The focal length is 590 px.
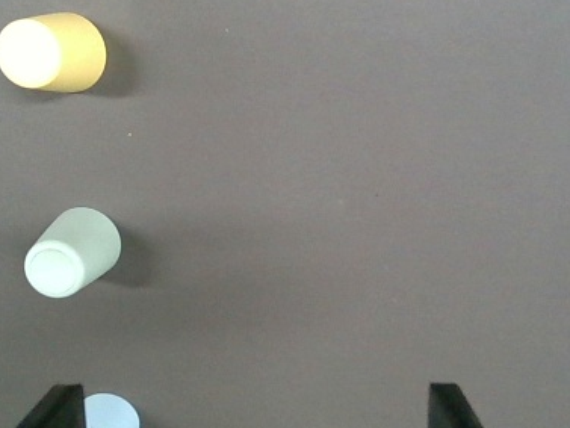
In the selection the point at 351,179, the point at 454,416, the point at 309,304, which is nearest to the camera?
the point at 454,416

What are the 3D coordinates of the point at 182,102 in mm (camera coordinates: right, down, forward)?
(-101, -111, 574)

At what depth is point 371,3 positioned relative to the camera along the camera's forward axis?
54.6 cm

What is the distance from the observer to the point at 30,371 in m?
0.660

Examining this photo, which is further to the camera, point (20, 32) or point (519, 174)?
point (519, 174)

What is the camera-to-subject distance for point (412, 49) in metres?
0.557

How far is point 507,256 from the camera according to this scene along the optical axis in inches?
24.19

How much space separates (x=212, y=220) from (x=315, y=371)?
0.676 ft

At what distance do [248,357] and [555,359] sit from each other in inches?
13.34

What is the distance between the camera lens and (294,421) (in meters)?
0.673

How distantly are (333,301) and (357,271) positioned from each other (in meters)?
0.043

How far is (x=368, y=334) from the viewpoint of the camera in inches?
25.27

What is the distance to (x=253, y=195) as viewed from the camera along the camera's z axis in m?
0.600

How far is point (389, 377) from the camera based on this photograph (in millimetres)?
656

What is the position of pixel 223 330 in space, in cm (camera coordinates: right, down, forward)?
(-6.8, 12.7, 64.3)

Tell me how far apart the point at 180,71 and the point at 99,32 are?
86mm

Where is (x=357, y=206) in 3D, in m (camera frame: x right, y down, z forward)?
(0.074, -0.008, 0.602)

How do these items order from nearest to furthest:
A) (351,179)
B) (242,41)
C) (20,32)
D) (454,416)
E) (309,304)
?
1. (454,416)
2. (20,32)
3. (242,41)
4. (351,179)
5. (309,304)

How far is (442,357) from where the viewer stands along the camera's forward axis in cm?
64.8

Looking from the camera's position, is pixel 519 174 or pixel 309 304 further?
pixel 309 304

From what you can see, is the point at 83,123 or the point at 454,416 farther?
the point at 83,123

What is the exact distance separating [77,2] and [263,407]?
0.471m

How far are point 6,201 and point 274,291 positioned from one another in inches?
11.61
